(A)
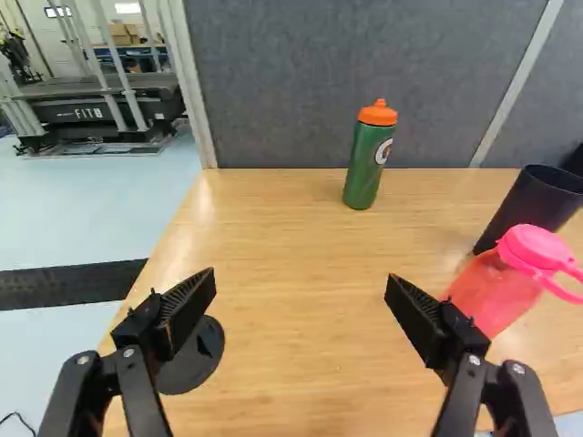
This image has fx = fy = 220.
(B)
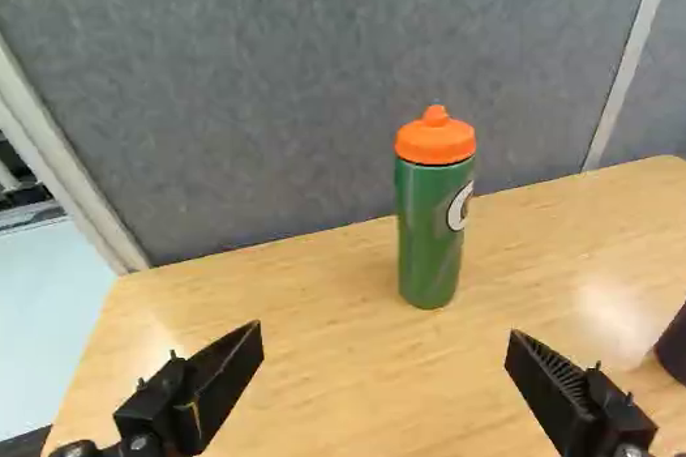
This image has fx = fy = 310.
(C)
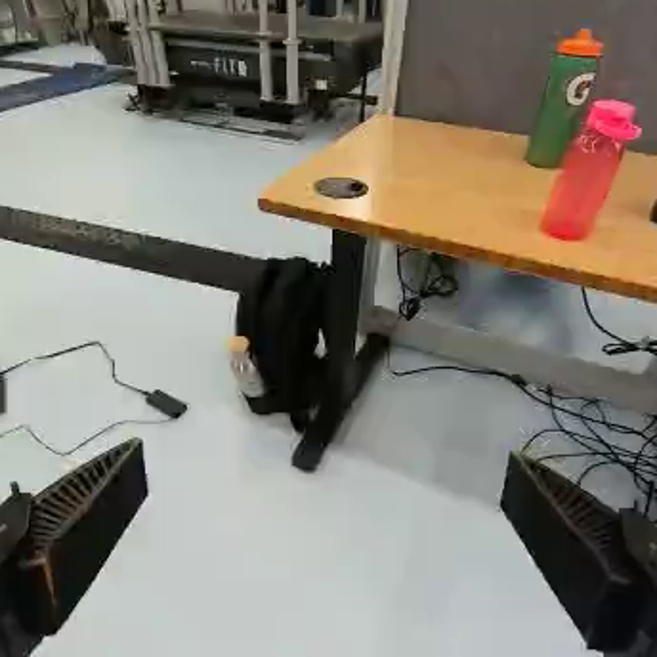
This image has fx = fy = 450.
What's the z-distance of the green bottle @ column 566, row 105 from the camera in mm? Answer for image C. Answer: about 812 mm
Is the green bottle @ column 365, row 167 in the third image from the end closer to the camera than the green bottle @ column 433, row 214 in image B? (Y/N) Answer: N
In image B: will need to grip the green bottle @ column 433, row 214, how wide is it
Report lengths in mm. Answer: about 66 mm
